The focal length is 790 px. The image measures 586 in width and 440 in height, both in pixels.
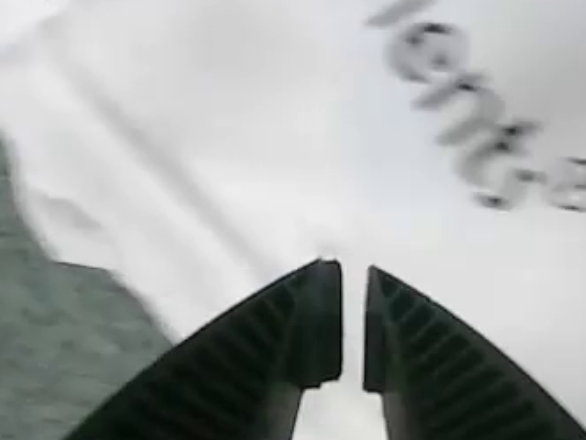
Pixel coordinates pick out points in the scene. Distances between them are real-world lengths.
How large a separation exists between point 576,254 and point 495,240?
0.020 meters

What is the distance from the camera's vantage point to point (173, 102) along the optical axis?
0.590 ft

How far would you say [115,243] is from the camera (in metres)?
0.199

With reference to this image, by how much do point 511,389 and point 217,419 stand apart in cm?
3.6

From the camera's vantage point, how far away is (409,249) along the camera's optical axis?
0.622 ft

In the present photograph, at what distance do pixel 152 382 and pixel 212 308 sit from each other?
100 mm

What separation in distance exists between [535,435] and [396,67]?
9.7 centimetres

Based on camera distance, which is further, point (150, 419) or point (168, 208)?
point (168, 208)

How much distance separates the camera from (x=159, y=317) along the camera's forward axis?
20.7cm

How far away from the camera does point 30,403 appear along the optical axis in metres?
0.225

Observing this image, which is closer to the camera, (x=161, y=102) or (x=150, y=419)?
(x=150, y=419)

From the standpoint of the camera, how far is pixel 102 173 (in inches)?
7.48

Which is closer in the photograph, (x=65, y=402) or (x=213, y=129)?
(x=213, y=129)

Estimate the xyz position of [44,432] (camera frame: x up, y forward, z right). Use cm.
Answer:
(-5.6, 22.9, -6.5)

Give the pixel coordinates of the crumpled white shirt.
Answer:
(400, 87)

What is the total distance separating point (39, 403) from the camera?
0.225 m

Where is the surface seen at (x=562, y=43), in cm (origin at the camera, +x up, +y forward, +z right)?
(3.8, 16.3, 5.8)

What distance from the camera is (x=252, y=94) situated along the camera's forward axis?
0.580ft
